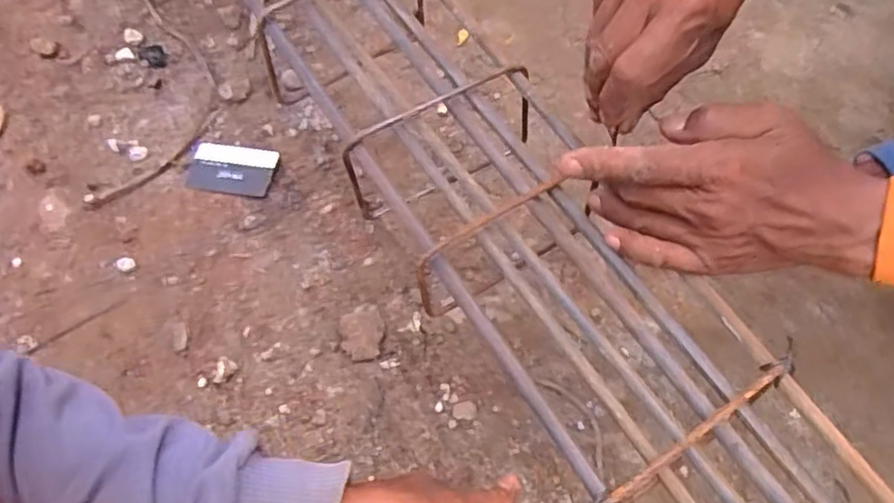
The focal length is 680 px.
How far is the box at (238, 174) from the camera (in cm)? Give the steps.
Endpoints: (187, 164), (275, 176)
Real size ≈ 9.1 cm
Size in the image = √((275 − 187)² + (176 − 164)²) = 89 px
Depth = focal length × real size / size in the image = 680 × 9.1 / 89 = 69.5 cm
